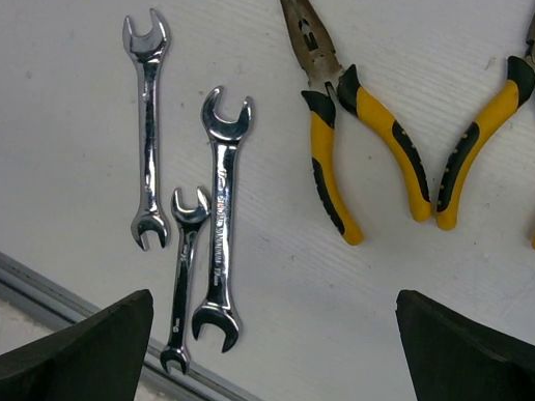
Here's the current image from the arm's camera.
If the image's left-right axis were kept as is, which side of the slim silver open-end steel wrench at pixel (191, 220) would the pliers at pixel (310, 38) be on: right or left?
right
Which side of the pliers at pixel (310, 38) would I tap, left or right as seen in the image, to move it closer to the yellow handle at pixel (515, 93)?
left
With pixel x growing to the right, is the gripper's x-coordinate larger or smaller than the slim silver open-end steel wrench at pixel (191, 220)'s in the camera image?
larger
